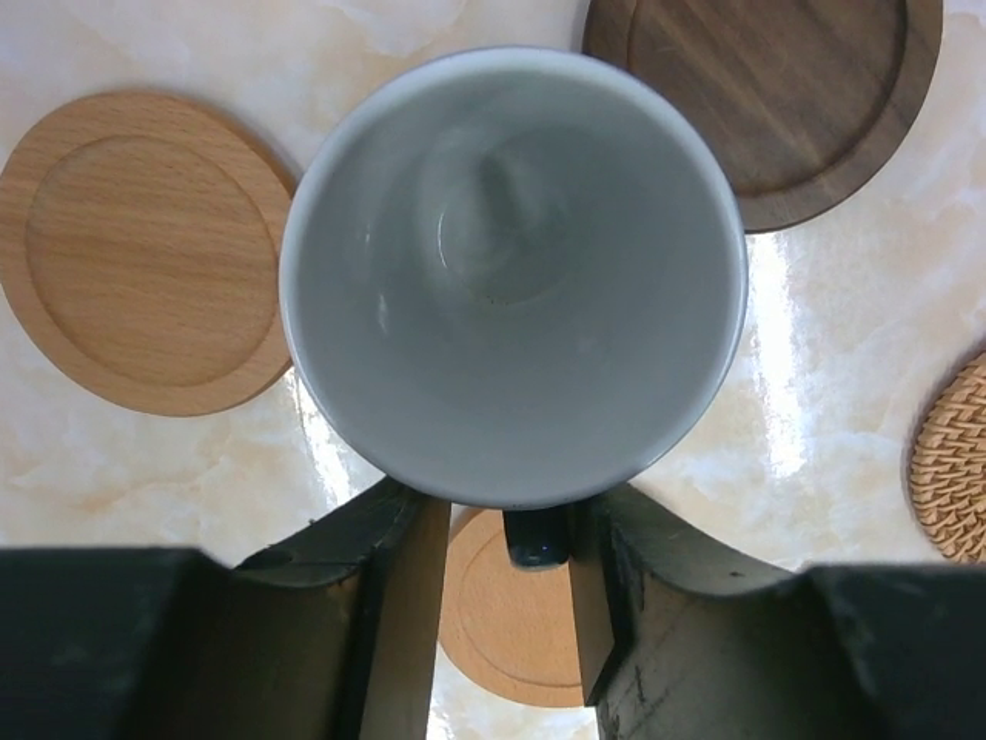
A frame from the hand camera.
If the camera's axes are x right, y down, z forward, what are the coordinates of the blue-grey cup relative to the camera, in mm?
(4, -23, 153)
